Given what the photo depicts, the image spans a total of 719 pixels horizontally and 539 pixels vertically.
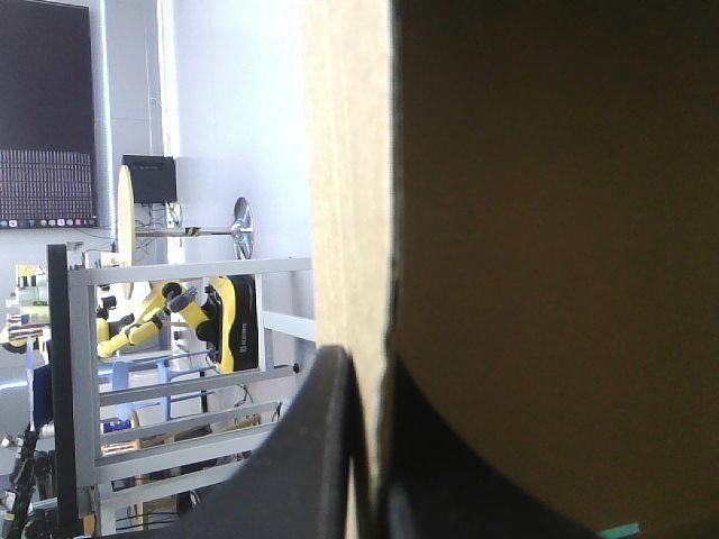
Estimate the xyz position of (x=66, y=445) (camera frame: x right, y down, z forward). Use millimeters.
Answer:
(-675, 478, 1316)

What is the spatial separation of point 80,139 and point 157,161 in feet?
1.932

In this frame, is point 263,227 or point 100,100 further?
point 100,100

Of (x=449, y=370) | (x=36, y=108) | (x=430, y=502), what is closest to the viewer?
(x=430, y=502)

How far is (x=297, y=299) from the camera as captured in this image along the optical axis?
94.16 inches

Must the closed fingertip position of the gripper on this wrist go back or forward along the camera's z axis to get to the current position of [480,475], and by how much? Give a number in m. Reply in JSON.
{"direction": "back", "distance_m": 0.049}

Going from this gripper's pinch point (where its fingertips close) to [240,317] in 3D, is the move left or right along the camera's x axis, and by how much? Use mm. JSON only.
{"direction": "left", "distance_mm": 528}

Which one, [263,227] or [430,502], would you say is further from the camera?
[263,227]

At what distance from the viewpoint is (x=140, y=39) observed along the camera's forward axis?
14.373ft

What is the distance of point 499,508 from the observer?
0.206 ft

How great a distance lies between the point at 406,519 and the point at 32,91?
478.4 centimetres

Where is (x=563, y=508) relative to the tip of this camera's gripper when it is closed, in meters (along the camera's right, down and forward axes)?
(0.064, 0.052, 0.056)

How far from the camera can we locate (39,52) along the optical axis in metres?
4.096

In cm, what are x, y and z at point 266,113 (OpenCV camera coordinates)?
(-42.9, -62.4, 270.9)

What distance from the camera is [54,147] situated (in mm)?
4156

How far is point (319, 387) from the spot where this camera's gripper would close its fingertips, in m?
0.026

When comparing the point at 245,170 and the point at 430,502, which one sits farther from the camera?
the point at 245,170

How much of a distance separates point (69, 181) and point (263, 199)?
222.2 cm

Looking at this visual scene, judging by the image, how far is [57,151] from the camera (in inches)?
164.00

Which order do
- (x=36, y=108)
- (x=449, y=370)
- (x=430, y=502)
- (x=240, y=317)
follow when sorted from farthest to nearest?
(x=36, y=108), (x=240, y=317), (x=449, y=370), (x=430, y=502)

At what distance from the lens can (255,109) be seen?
111.47 inches

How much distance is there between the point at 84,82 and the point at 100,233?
1.145 meters

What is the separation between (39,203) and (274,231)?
7.954ft

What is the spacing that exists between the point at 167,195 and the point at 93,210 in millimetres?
578

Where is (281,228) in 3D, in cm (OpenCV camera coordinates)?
(-34.7, -6.3, 261.7)

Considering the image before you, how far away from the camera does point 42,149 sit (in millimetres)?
4118

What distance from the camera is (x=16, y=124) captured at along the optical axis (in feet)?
13.236
